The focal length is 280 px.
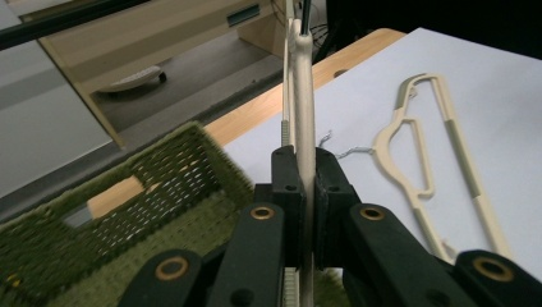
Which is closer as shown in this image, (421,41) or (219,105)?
(421,41)

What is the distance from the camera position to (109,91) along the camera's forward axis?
1715 millimetres

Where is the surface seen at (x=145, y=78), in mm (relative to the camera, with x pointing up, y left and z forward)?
(473, 797, 1744)

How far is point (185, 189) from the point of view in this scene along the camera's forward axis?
14.84 inches

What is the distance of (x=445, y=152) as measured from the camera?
404 mm

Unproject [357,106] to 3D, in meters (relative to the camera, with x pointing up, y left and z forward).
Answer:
(0.085, -0.155, 0.501)

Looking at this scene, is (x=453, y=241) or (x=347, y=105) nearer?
(x=453, y=241)

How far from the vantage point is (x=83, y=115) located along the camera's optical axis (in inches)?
48.99

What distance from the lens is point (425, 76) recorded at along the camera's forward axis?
0.528 meters

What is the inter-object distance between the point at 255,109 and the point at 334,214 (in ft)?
1.642

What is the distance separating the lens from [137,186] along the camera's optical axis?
0.443 meters

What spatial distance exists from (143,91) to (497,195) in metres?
1.909

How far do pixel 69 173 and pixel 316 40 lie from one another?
5.478 feet

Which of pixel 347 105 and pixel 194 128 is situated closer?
pixel 194 128

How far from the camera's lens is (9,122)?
107.1cm

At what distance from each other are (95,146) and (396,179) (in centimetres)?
141.3

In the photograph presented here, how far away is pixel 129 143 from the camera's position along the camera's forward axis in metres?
1.473
